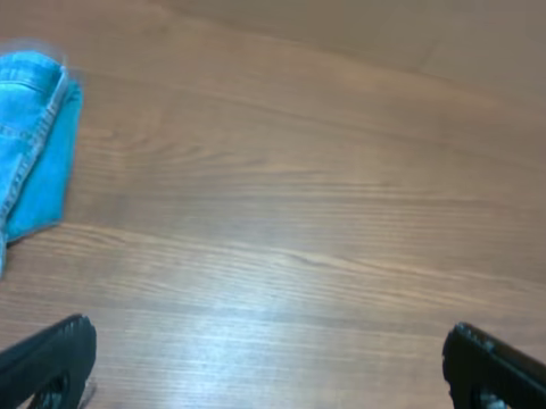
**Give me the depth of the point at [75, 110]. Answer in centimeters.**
The point at [75, 110] sits 42.1 cm from the camera.

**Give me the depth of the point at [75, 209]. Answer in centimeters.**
The point at [75, 209] sits 37.2 cm from the camera.

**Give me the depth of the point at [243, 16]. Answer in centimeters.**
The point at [243, 16] sits 56.9 cm from the camera.

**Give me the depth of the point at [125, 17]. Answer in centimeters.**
The point at [125, 17] sits 52.1 cm from the camera.

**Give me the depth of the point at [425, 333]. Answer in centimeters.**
The point at [425, 333] sits 42.1 cm from the camera.

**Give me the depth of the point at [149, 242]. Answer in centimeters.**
The point at [149, 242] sits 37.8 cm from the camera.

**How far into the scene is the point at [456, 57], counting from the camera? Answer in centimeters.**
From where the picture was taken, the point at [456, 57] is about 63.0 cm away.

